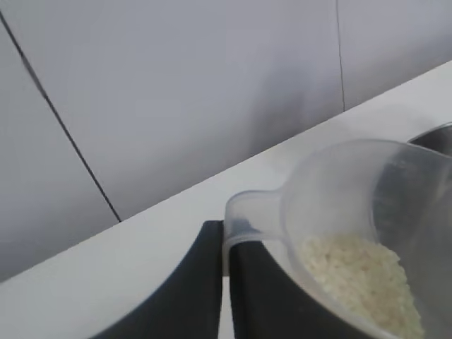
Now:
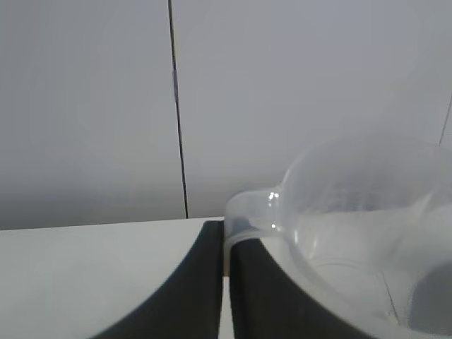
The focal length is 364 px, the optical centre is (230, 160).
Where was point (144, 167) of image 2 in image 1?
[47, 184]
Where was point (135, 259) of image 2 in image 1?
[72, 291]
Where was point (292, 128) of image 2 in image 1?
[198, 86]
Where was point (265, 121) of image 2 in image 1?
[166, 88]
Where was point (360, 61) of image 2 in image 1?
out of view
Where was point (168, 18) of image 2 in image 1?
out of view
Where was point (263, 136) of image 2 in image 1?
[170, 105]
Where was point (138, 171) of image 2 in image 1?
[41, 191]
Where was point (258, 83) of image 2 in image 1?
[143, 47]
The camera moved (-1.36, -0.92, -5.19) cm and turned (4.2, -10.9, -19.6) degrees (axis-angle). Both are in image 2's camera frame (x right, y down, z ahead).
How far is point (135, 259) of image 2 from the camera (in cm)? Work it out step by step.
In image 1: (72, 291)
Lens distortion: small
Without the rotation = (72, 291) rotated by (-4.2, 10.9, 19.6) degrees = (109, 264)
Parallax in x = 109 - 135 = -26 px
Pixels from centre = 109 - 230 = -121 px
Depth = (focal length * move right - pixels from centre * move ahead) / parallax = (364 * (-1.36) - (-121) * (-5.19)) / (-26) = (-495.04 - 627.99) / (-26) = -1123.03 / (-26) = 43.2 cm
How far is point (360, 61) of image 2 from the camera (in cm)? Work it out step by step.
In image 1: out of view, so can't triangulate
Estimated depth ~ 49.7 cm
